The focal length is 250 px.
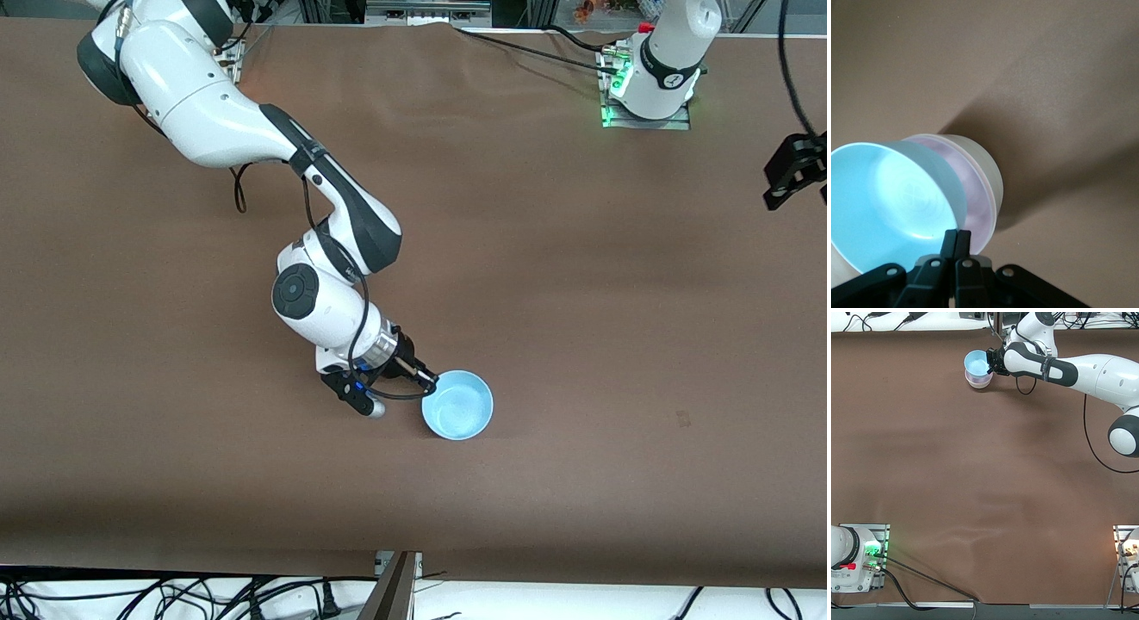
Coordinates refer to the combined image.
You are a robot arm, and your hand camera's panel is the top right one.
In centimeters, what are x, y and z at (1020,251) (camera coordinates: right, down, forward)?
(3.5, 9.9, 25.4)

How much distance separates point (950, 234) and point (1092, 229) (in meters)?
0.130

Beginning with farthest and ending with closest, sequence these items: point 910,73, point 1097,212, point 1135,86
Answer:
point 910,73
point 1097,212
point 1135,86

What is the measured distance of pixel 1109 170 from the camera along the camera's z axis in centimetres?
19.6

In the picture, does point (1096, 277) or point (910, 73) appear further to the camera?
point (910, 73)

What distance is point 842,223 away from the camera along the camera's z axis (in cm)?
18.8

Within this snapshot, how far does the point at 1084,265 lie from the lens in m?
0.226

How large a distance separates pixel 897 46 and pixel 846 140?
0.513 ft

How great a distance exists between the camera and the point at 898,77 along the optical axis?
0.860ft

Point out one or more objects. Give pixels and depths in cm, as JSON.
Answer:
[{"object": "pink bowl", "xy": [972, 187], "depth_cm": 20.7}, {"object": "white bowl", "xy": [987, 168], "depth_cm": 20.6}]

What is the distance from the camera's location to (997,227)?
259 mm

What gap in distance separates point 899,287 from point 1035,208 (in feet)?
0.505

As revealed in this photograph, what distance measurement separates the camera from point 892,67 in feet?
0.860

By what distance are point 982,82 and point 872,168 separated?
0.121m

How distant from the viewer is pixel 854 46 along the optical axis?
0.277m

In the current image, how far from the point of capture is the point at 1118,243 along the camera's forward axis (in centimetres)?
20.8

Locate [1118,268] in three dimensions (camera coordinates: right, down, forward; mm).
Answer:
(114, 97, 213)

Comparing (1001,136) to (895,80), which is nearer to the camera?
(1001,136)
